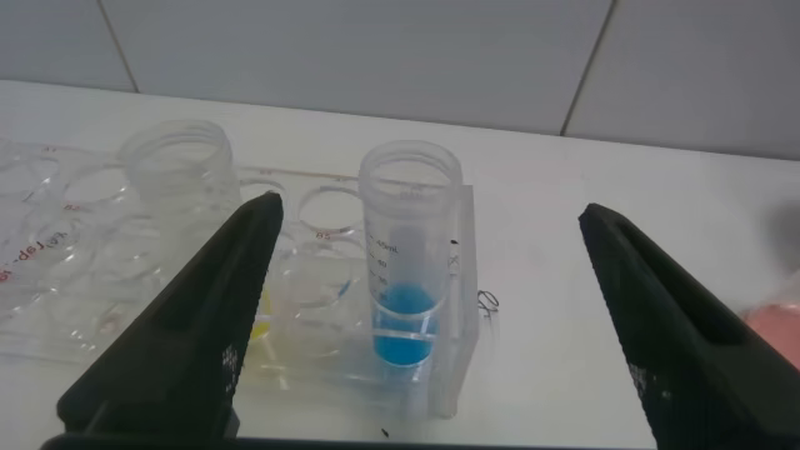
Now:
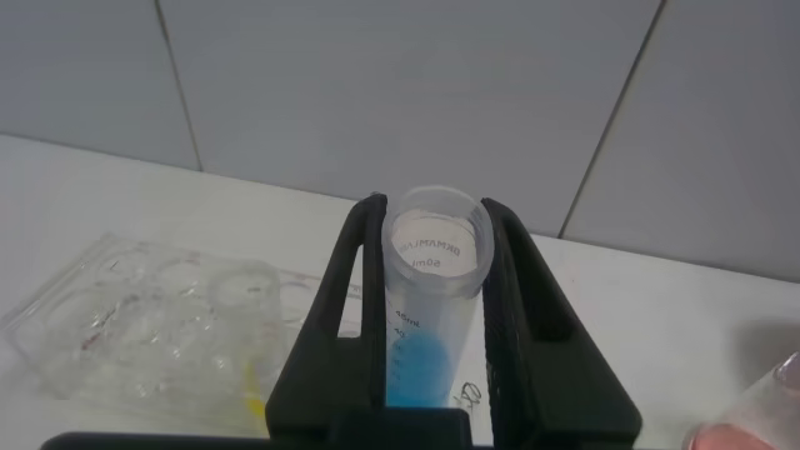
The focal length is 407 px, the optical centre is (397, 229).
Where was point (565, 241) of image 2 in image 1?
[569, 139]
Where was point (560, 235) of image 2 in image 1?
[562, 133]
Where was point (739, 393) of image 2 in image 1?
[783, 276]
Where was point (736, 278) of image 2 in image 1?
[755, 165]
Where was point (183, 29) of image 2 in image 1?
out of view
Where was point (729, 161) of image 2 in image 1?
[765, 16]
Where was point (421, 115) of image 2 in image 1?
out of view
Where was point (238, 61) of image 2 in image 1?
out of view
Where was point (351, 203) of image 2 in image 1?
[321, 108]
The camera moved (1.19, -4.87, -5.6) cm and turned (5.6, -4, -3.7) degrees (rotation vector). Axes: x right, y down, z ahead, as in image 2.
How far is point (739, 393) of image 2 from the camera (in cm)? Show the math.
Same point in image 1: (783, 276)
Lens distortion: small
Without the rotation = (783, 276) rotated by (-5.6, 4, 3.7) degrees = (844, 350)
Parallax in x = 844 - 739 = 105 px
Pixels from centre = 844 - 397 = 447 px
Depth = (focal length * move right - pixels from centre * move ahead) / parallax = (407 * 1.19 - 447 * (-5.6)) / 105 = (484.33 - (-2503.2)) / 105 = 2987.53 / 105 = 28.5 cm
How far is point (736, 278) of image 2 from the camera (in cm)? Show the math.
Same point in image 1: (755, 165)
Lens distortion: small
Without the rotation = (755, 165) rotated by (-5.6, 4, 3.7) degrees = (808, 228)
Parallax in x = 808 - 736 = 72 px
Pixels from centre = 808 - 397 = 411 px
Depth = (focal length * move right - pixels from centre * move ahead) / parallax = (407 * 1.19 - 411 * (-5.6)) / 72 = (484.33 - (-2301.6)) / 72 = 2785.93 / 72 = 38.7 cm
